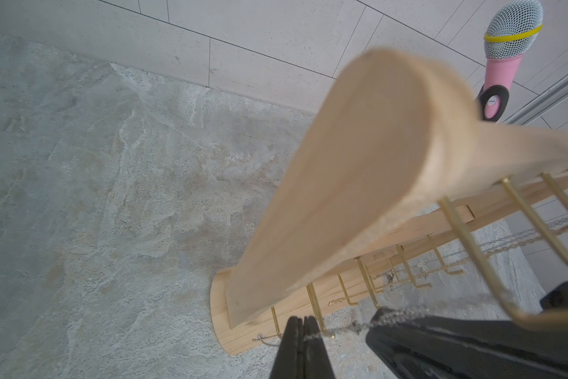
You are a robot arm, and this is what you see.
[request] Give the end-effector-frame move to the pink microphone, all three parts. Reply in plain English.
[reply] 9.2 inches right, 5.4 inches up and 9.2 inches forward, relative to the hand.
